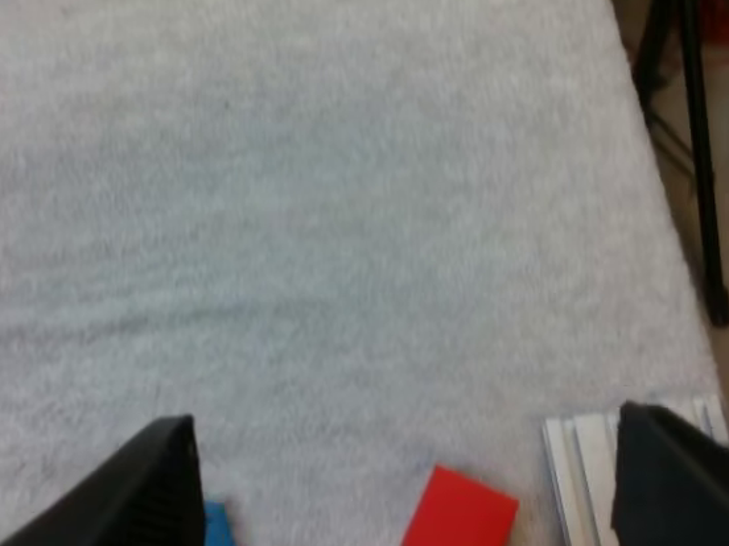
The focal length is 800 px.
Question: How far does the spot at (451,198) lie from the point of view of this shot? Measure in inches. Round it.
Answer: 17 in.

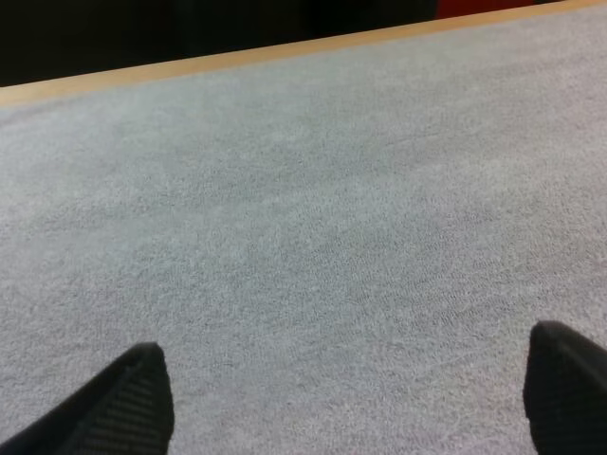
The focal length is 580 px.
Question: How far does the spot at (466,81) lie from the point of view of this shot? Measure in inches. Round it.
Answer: 23 in.

